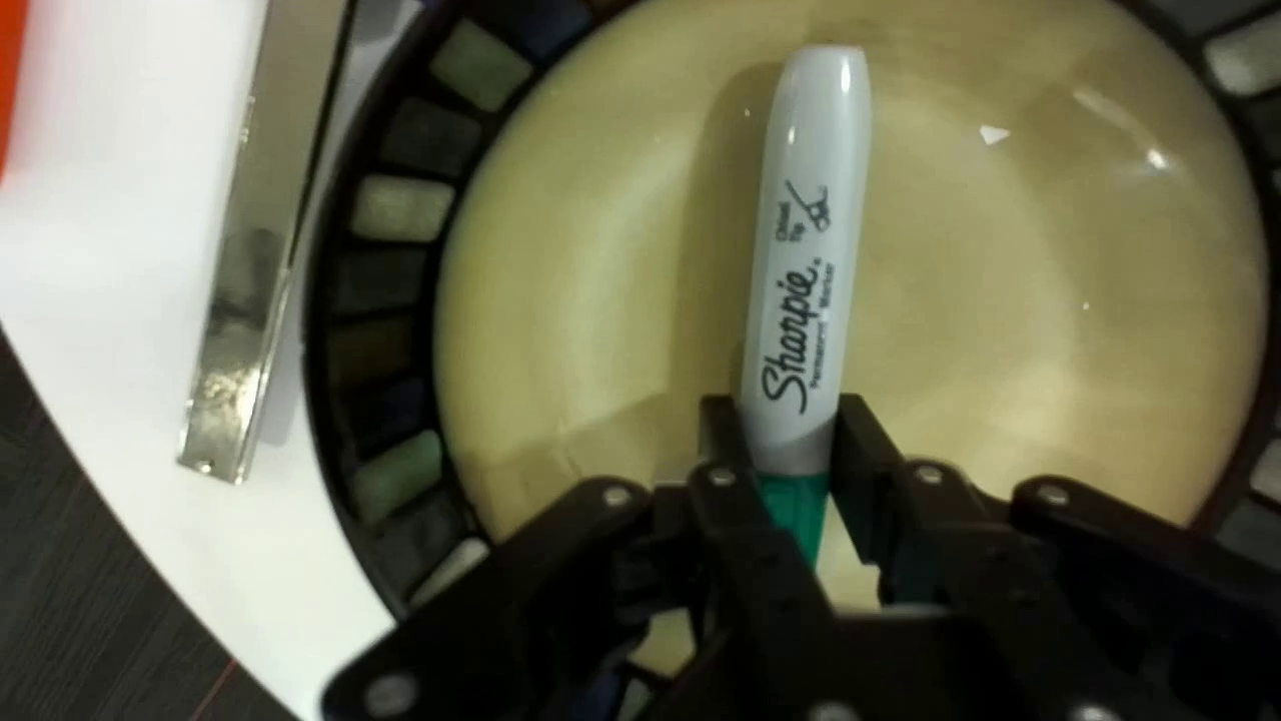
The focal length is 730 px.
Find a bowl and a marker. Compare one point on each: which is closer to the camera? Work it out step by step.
Bowl: pixel (950, 299), depth ≈ 16.4 cm
Marker: pixel (806, 261), depth ≈ 14.1 cm
Comparison: 14.1 < 16.4
Closer to the camera: marker
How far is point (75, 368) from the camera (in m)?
0.20
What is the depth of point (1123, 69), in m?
0.13
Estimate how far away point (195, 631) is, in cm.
115.7
